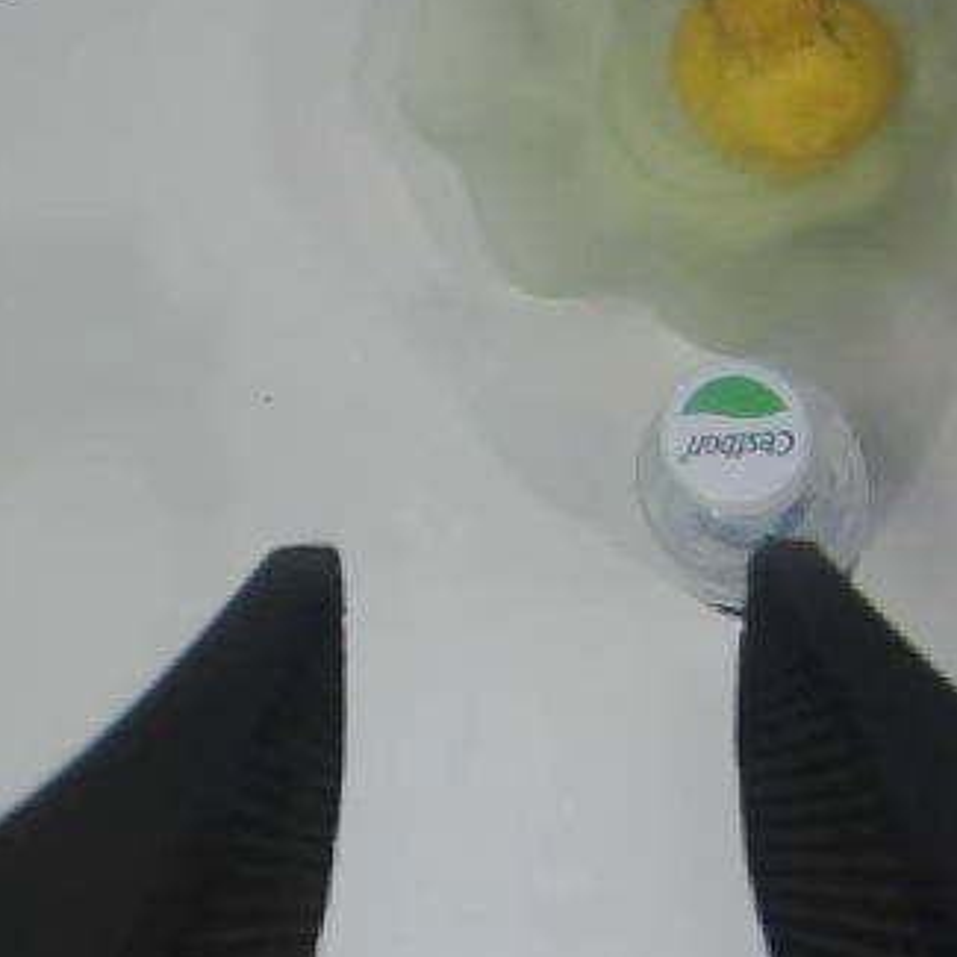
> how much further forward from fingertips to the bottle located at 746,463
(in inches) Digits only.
6.5
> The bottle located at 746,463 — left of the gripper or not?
no
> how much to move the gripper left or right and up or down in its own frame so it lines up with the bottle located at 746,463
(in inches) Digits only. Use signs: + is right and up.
[1.8, -2.9]
